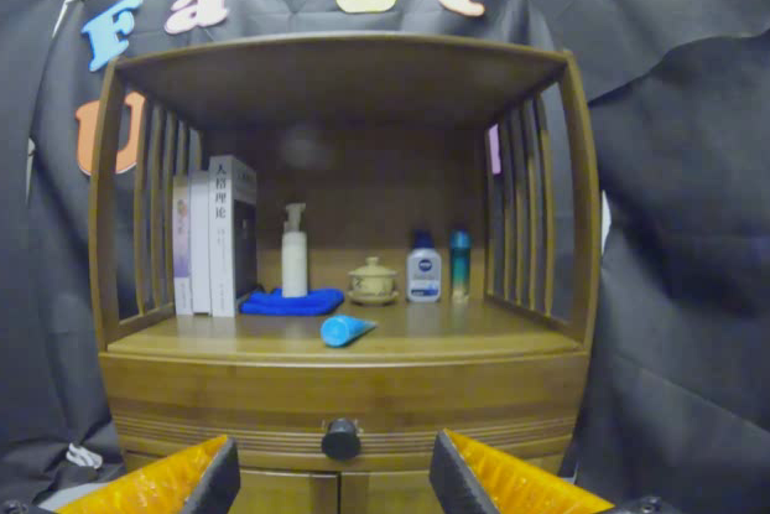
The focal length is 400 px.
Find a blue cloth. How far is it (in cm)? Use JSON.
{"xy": [268, 305], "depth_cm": 60.3}
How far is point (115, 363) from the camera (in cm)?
38.3
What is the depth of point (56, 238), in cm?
99.0
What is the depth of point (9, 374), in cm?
86.3
